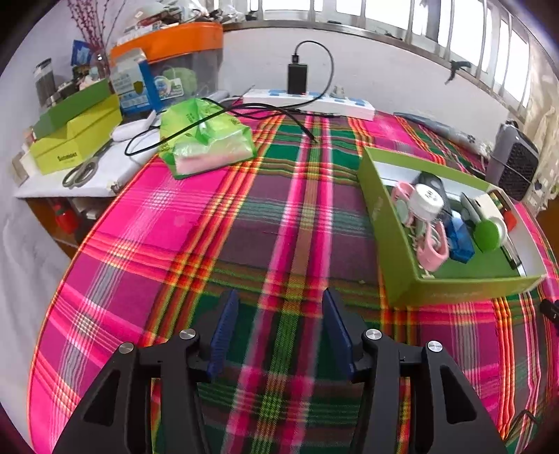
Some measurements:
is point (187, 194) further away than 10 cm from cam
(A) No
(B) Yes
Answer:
B
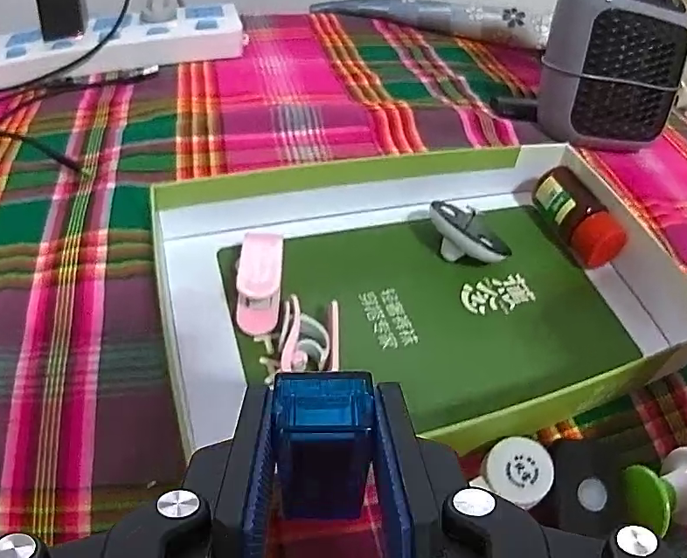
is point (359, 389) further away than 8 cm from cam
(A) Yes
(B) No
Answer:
A
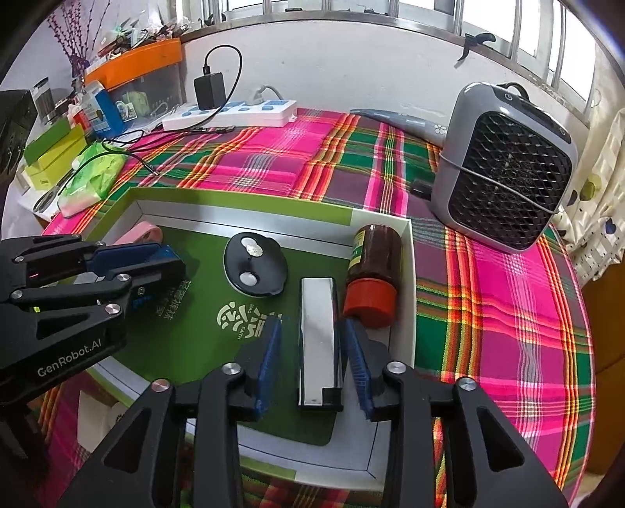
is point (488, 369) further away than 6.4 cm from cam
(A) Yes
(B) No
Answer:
A
